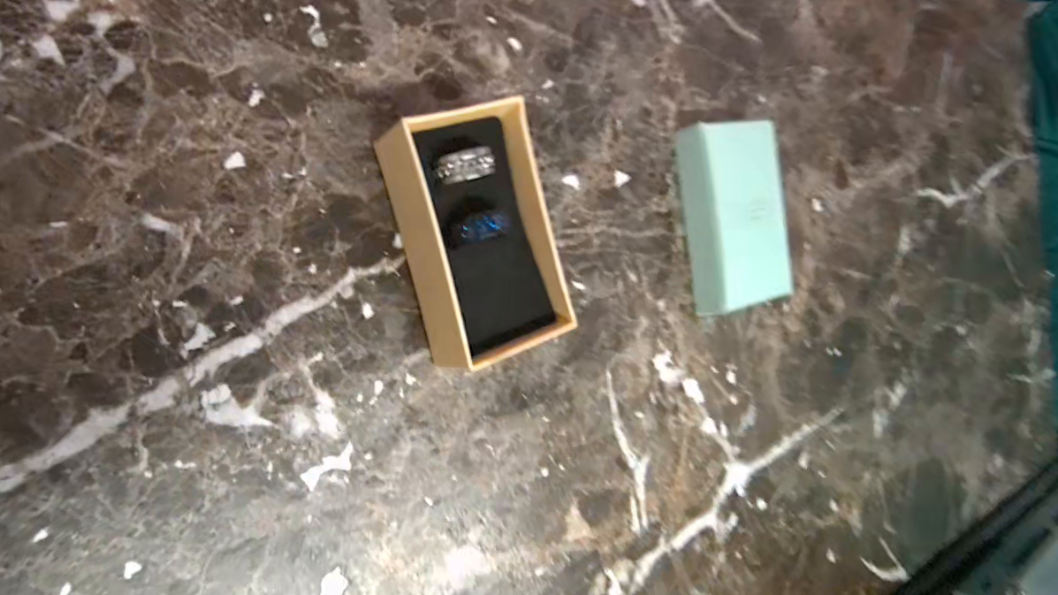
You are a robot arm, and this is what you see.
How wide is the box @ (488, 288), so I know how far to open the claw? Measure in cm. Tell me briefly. The box @ (488, 288) has a width of 5.2 cm.
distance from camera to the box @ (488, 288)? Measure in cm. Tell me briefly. Measured from the camera, the box @ (488, 288) is 20.6 cm away.
